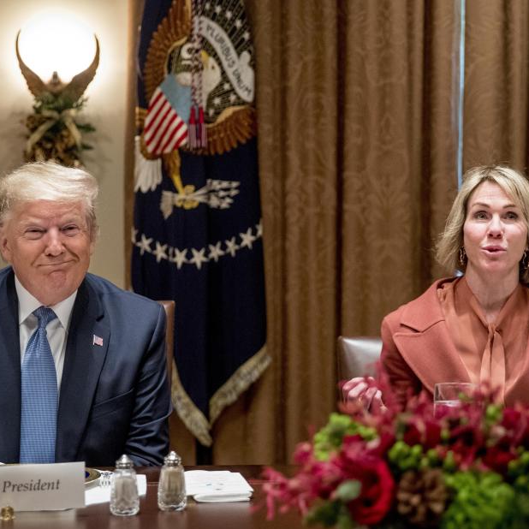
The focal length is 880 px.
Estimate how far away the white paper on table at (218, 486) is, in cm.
161.0
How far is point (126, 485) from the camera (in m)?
1.459
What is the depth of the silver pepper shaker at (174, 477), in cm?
149.3
